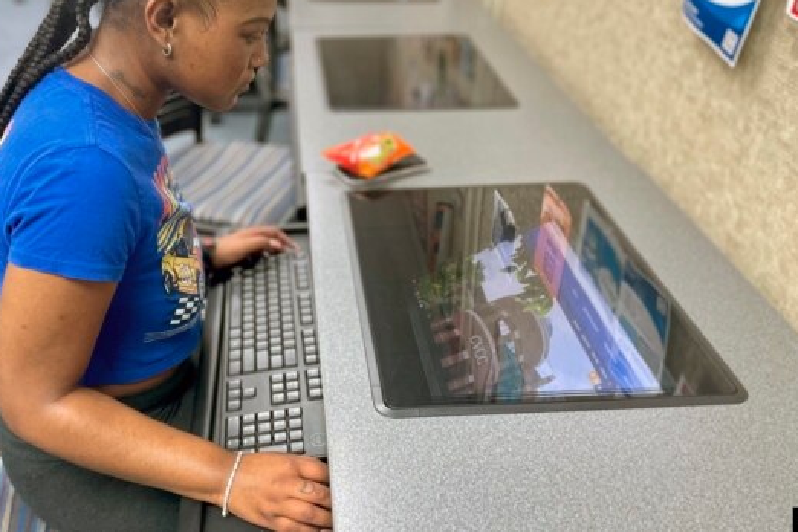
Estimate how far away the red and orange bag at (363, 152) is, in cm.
113.6
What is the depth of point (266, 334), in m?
0.913
